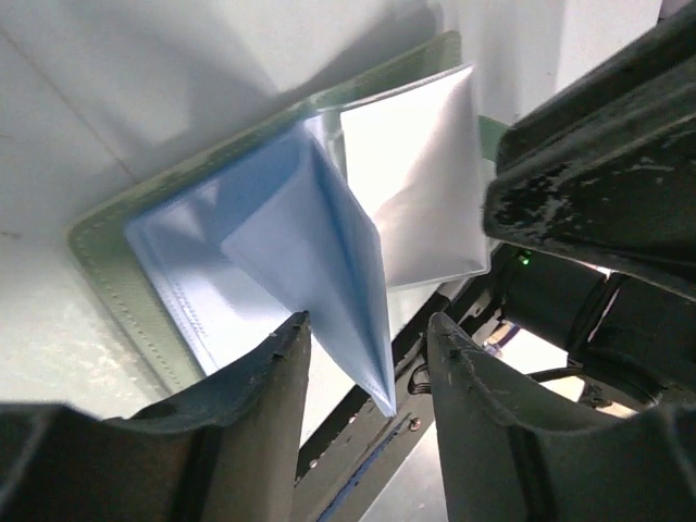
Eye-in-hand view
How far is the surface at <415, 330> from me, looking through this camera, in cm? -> 28.8
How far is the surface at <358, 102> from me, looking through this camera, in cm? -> 16.4
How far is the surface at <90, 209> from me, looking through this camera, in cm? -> 11.9
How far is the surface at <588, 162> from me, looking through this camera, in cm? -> 7.1
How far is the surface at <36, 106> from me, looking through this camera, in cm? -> 10.2
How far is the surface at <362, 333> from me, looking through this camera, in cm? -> 15.3
